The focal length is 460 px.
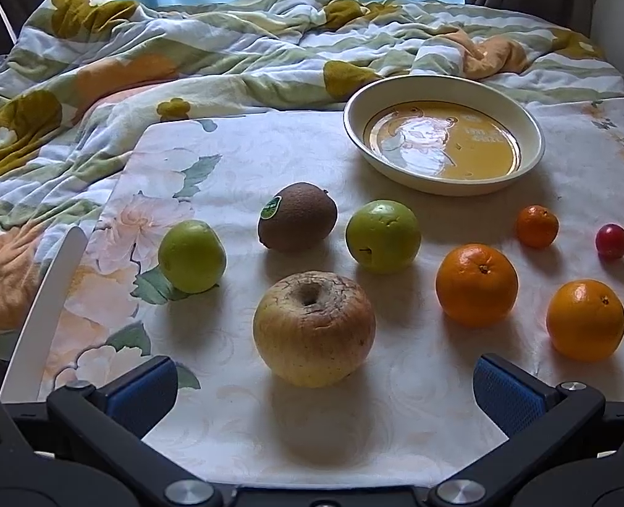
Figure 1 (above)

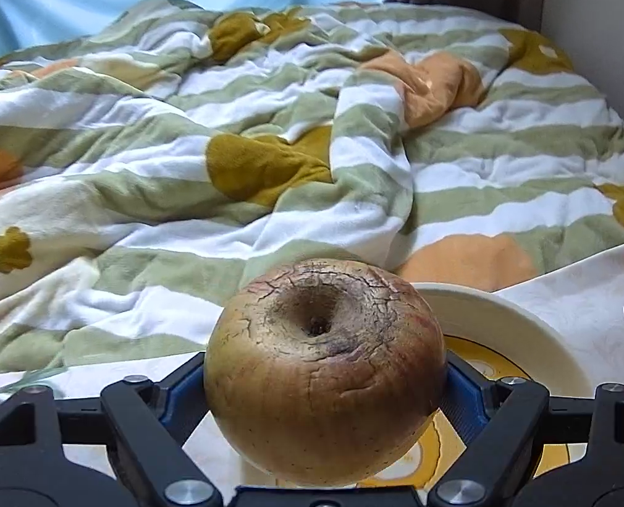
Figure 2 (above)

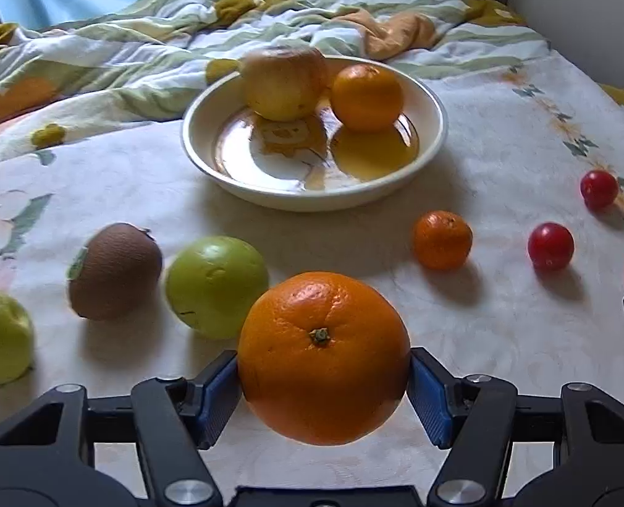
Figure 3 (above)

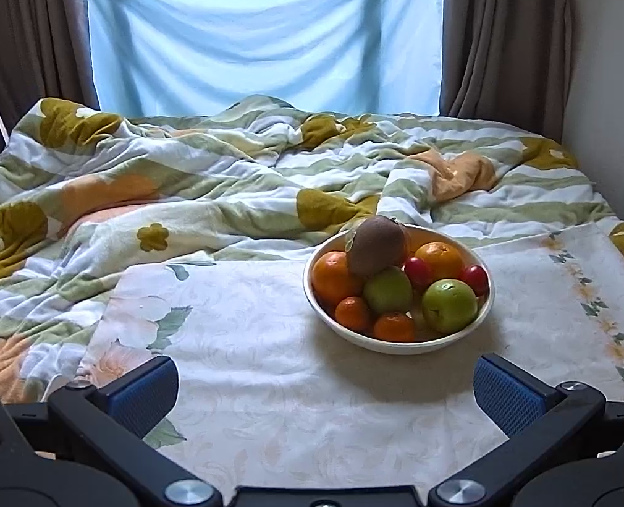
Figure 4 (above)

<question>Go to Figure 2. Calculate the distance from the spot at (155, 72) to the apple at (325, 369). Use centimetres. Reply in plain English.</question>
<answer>About 82.9 cm, straight-line.</answer>
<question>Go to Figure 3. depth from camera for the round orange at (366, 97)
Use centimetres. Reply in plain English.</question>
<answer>Its depth is about 32.4 cm.</answer>
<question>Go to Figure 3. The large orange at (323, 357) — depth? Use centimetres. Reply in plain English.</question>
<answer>The camera is 12.1 cm from the large orange at (323, 357).</answer>
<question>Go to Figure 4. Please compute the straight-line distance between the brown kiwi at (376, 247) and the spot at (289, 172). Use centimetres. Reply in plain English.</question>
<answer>Around 75.8 cm.</answer>
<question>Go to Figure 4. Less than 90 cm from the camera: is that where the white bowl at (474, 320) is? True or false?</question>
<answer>true</answer>
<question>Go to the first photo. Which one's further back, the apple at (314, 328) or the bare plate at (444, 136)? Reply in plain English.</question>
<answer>It's the bare plate.</answer>
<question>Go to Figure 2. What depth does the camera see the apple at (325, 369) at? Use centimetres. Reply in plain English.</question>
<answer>About 10.2 cm.</answer>
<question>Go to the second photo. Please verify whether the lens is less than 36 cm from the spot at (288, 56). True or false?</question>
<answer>false</answer>
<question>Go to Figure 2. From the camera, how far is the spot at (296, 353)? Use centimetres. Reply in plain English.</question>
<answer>Approximately 10.6 cm.</answer>
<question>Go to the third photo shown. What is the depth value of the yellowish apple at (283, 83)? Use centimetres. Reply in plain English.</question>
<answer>Approximately 32.7 cm.</answer>
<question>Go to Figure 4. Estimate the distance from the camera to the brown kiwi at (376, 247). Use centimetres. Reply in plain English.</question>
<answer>42.5 cm or so.</answer>
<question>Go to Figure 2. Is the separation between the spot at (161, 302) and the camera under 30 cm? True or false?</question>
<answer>false</answer>
